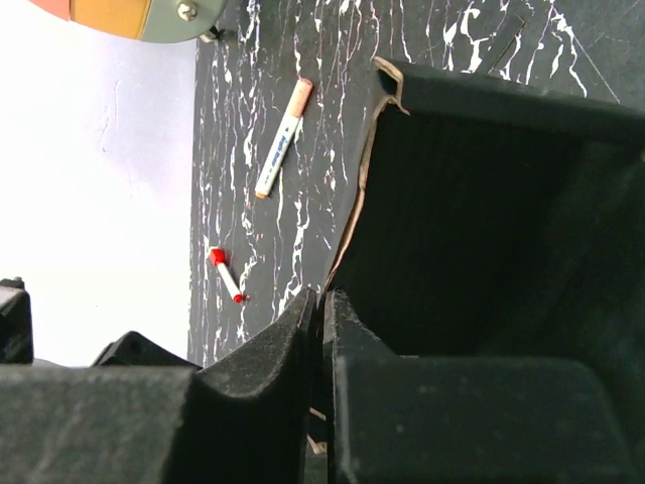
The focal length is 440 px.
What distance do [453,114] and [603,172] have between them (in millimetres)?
80

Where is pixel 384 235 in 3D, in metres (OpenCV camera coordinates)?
(0.021, -0.002, 0.149)

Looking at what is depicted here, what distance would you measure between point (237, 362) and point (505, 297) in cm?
14.0

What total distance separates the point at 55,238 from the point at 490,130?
0.67m

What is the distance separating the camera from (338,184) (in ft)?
1.03

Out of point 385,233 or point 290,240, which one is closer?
point 385,233

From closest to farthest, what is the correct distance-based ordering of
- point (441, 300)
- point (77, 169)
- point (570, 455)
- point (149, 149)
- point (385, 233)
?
point (570, 455)
point (385, 233)
point (441, 300)
point (77, 169)
point (149, 149)

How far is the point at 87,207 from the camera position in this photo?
2.188ft

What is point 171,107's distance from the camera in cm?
73.4

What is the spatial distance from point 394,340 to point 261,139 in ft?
1.05

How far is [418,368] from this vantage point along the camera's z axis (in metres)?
0.03

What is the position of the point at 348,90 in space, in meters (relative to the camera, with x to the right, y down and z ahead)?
(0.018, -0.108, 0.310)

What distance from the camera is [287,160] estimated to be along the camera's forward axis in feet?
1.29

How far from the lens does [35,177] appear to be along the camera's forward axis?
0.64m

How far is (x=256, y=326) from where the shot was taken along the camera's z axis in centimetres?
44.0

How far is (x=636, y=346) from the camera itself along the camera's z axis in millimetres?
141

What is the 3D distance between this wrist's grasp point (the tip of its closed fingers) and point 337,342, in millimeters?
60

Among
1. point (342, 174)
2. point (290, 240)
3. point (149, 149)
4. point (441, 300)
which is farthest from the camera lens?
point (149, 149)

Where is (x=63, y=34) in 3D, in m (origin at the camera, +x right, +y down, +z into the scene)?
(-0.385, -0.309, 0.667)

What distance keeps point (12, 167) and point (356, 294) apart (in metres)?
0.66

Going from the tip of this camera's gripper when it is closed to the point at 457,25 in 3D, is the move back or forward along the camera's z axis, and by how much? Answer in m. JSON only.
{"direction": "forward", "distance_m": 0.071}

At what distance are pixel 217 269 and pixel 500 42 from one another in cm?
45.0

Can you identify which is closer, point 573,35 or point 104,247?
point 573,35

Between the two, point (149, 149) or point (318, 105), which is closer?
point (318, 105)

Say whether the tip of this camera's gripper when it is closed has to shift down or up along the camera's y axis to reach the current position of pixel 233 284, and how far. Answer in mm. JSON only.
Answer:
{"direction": "down", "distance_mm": 29}

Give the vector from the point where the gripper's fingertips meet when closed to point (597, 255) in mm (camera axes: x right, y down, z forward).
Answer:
(101, -14, 4)

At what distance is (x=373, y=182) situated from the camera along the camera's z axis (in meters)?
0.14
